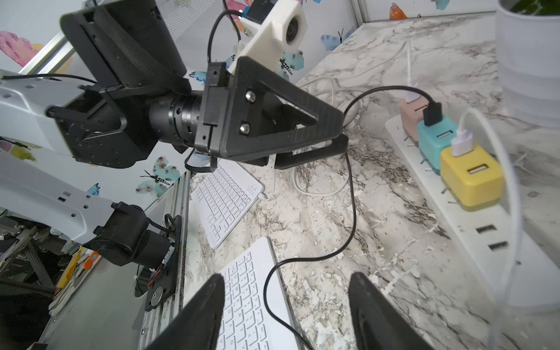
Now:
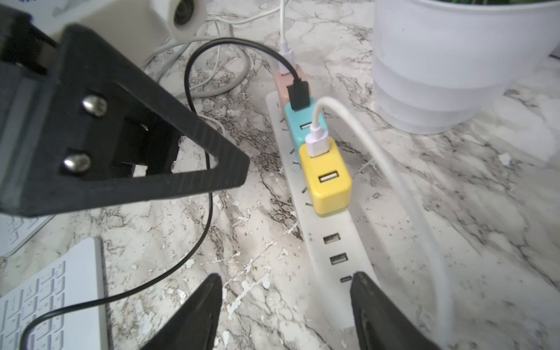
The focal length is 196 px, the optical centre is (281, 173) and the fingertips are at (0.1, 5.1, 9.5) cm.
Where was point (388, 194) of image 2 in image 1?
[550, 192]
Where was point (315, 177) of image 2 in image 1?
[464, 171]
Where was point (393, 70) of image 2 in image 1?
[529, 74]
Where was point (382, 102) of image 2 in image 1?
[520, 105]
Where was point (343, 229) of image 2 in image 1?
[498, 221]
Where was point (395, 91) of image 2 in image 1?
[537, 92]
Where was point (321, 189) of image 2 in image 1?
[473, 179]
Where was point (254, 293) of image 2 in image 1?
[405, 280]
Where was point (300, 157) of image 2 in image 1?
[441, 160]
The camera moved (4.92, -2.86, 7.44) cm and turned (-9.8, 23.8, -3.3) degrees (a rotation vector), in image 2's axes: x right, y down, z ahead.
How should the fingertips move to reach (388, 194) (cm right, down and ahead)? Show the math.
In image 1: (550, 192)
Lens distortion: small
With the camera's turn undone = (550, 192) rotated by (9.8, -23.8, 3.3) degrees = (394, 166)
Shift in y = 166 - 194 = -28 px
Pixels from centre = 166 - 173 = -7 px
Depth = (focal length · move down - pixels from centre · move ahead) / shift = (196 · (-2.86) - (-7) · 7.44) / (-28) = (-560.56 - (-52.08)) / (-28) = -508.48 / (-28) = 18.2 cm
Right of the camera ≈ 10.0 cm
Down from the camera ≈ 1.8 cm
Offset = (right, down, depth) - fingertips = (10.0, 1.8, 18.2) - (0.1, 5.1, 9.5) = (9.9, -3.3, 8.7) cm
Between the fingers? no
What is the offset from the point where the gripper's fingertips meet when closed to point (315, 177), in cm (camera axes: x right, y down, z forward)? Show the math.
In image 1: (464, 171)
Lens distortion: small
With the camera's turn undone = (464, 171) rotated by (9.8, -23.8, 3.3) degrees = (351, 147)
Shift in x = 351 - 315 = 36 px
Pixels from centre = 351 - 281 = 70 px
Depth = (focal length · move right - pixels from centre · move ahead) / shift = (196 · 4.92 - 70 · 7.44) / 36 = (964.32 - 520.8) / 36 = 443.52 / 36 = 12.3 cm
Right of the camera = (x - centre x) · depth / focal length = (315 - 281) · 12.3 / 196 = 2.1 cm
Down from the camera = (y - centre y) · depth / focal length = (177 - 173) · 12.3 / 196 = 0.3 cm
Offset = (right, down, depth) - fingertips = (2.1, 0.3, 12.3) - (0.1, 5.1, 9.5) = (2.0, -4.8, 2.8) cm
Between the fingers? no
